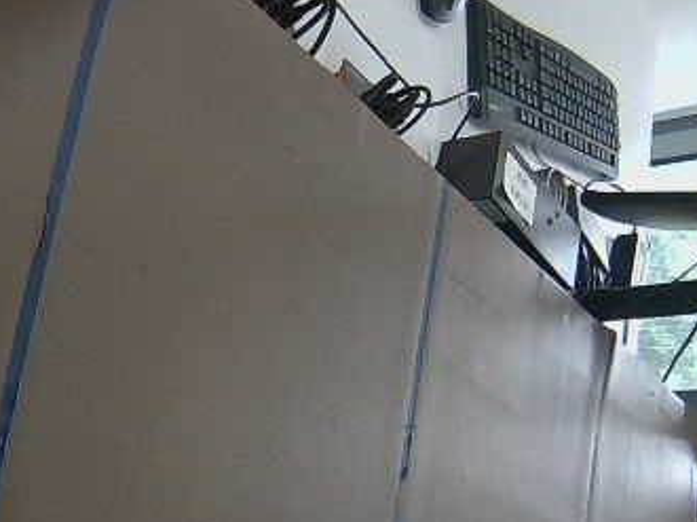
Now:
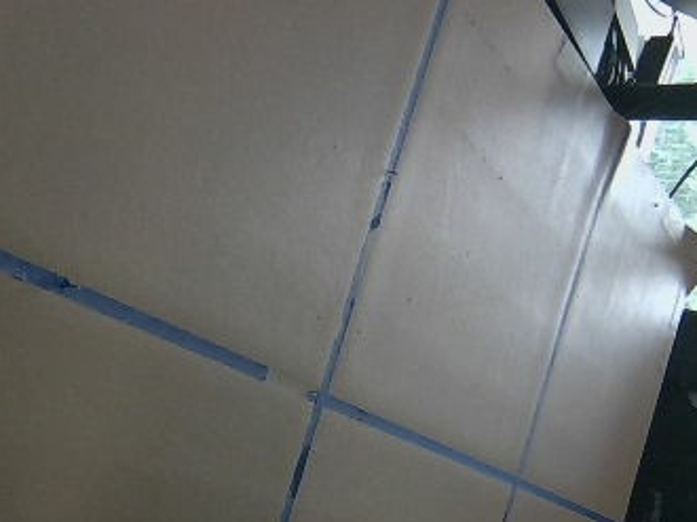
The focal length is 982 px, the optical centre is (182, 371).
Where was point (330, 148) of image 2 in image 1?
[355, 420]
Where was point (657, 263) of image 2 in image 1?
[666, 446]
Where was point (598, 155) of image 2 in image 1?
[591, 364]
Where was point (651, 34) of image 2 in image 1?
[617, 234]
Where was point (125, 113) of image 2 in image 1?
[182, 435]
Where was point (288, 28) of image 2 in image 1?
[306, 330]
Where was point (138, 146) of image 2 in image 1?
[195, 461]
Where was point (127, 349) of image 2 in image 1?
out of view
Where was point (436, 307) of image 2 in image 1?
out of view
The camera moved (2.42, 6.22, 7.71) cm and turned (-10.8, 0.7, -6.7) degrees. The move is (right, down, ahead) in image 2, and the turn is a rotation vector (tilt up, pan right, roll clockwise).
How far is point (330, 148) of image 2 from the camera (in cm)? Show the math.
Same point in image 1: (355, 420)
Lens distortion: small
With the camera's turn undone = (355, 420) rotated by (10.8, -0.7, 6.7) degrees = (348, 254)
Shift in y = 254 - 148 = 106 px
Pixels from centre = 254 - 371 = -117 px
Depth = (focal length * move down - pixels from centre * move ahead) / shift = (982 * 6.22 - (-117) * 7.71) / 106 = (6108.04 - (-902.07)) / 106 = 7010.11 / 106 = 66.1 cm
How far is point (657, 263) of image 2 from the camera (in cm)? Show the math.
Same point in image 1: (666, 446)
Lens distortion: small
With the camera's turn undone = (666, 446) rotated by (10.8, -0.7, 6.7) degrees = (649, 316)
Shift in y = 316 - 263 = 53 px
Pixels from centre = 316 - 371 = -55 px
Depth = (focal length * move down - pixels from centre * move ahead) / shift = (982 * 6.22 - (-55) * 7.71) / 53 = (6108.04 - (-424.05)) / 53 = 6532.09 / 53 = 123.2 cm
